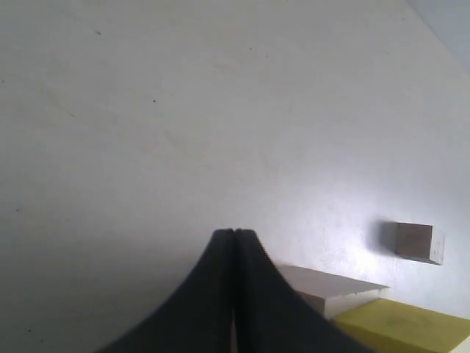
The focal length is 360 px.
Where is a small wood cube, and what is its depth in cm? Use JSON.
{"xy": [420, 242], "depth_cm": 42.4}
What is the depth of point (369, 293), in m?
0.23
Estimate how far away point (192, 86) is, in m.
0.25
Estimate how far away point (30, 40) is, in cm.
18.2
